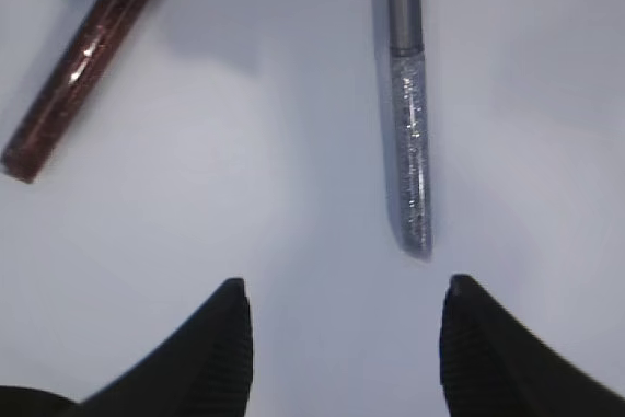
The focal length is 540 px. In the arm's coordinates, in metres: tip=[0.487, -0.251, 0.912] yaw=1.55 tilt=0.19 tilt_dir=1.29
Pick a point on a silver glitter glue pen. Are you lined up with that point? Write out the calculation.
Silver glitter glue pen: pixel (408, 106)
Spot straight below the gripper: (288, 112)
Error right in the picture ≈ 0.050 m
Error up in the picture ≈ 0.003 m
Picture right, in the arm's axes = (cos(yaw), sin(yaw)) = (cos(1.55), sin(1.55)) = (0.021, 1.000)
Picture up, in the arm's axes = (-sin(yaw), cos(yaw)) = (-1.000, 0.021)
Move = error right × picture right + error up × picture up = 0.050 × (0.021, 1.000) + 0.003 × (-1.000, 0.021) = (-0.002, 0.050) m
New position = tip + move = (0.487, -0.251) + (-0.002, 0.050) = (0.485, -0.201) m
Length of the move = √((-0.002)² + 0.050²) = 0.050 m
Lined up (within 0.02 m)? 0.050 ≥ 0.02, so no
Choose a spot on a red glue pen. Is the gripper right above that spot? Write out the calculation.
Red glue pen: pixel (87, 59)
Spot straight below the gripper: (288, 112)
Error right in the picture ≈ -0.071 m
Error up in the picture ≈ 0.027 m
Picture right, in the arm's axes = (cos(yaw), sin(yaw)) = (cos(1.55), sin(1.55)) = (0.021, 1.000)
Picture up, in the arm's axes = (-sin(yaw), cos(yaw)) = (-1.000, 0.021)
Move = error right × picture right + error up × picture up = -0.071 × (0.021, 1.000) + 0.027 × (-1.000, 0.021) = (-0.028, -0.070) m
New position = tip + move = (0.487, -0.251) + (-0.028, -0.070) = (0.459, -0.321) m
Length of the move = √((-0.028)² + (-0.070)²) = 0.075 m
Lined up (within 0.02 m)? 0.075 ≥ 0.02, so no
